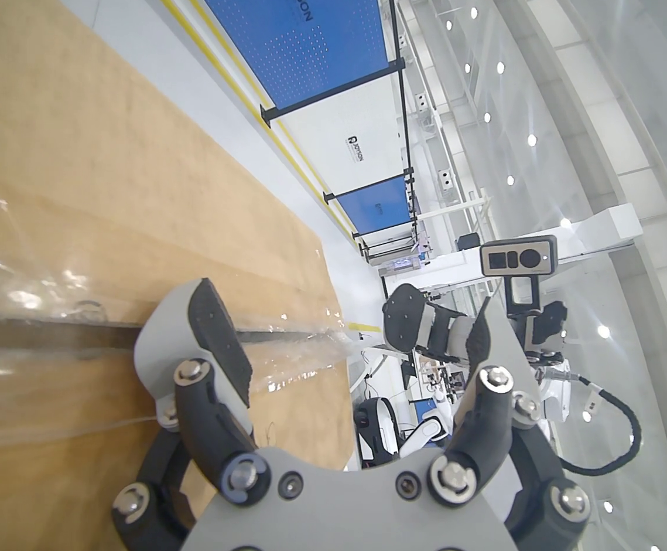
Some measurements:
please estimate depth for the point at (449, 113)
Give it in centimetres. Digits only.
941.1
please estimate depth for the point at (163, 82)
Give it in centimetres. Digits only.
128.5
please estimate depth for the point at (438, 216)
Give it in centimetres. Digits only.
892.1
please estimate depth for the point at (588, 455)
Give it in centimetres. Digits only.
684.5
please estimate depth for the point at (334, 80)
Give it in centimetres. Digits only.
215.3
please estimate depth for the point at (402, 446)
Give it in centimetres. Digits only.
258.3
